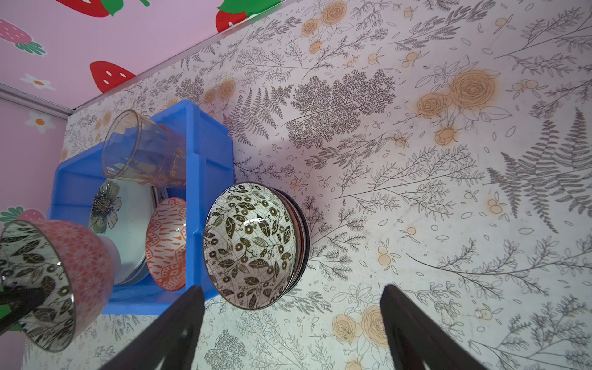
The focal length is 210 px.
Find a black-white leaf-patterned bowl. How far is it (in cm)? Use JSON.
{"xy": [256, 230], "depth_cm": 24.8}
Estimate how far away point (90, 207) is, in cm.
42.8
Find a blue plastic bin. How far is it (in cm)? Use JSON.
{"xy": [182, 116], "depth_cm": 28.9}
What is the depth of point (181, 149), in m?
0.291
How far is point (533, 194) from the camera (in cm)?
19.8
